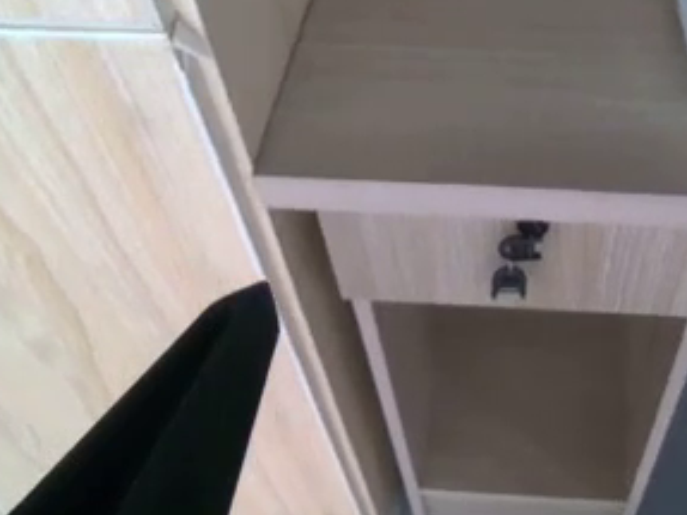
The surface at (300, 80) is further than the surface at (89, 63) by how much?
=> 0.111 metres.
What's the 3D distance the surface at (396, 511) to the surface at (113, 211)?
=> 0.625 metres.
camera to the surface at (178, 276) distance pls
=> 0.572 metres.
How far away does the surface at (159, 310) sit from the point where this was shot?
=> 0.607 metres.
